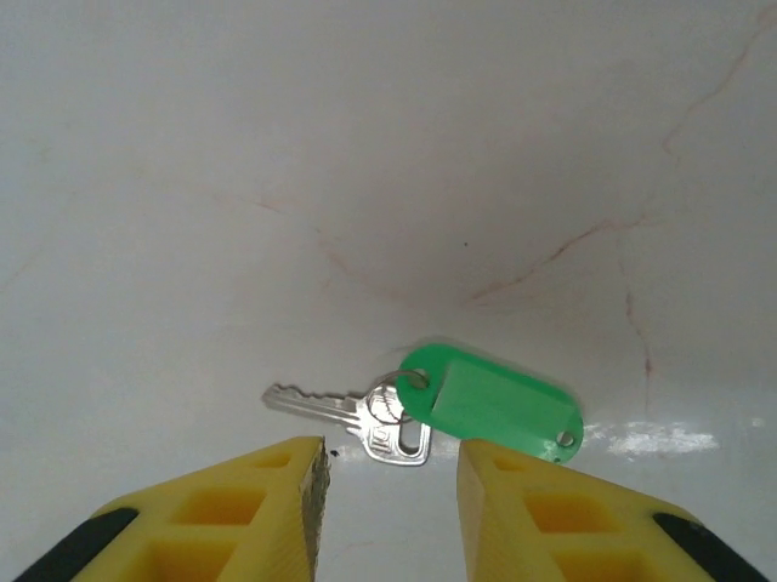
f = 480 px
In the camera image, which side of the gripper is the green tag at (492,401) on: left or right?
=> right
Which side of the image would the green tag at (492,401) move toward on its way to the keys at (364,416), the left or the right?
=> left
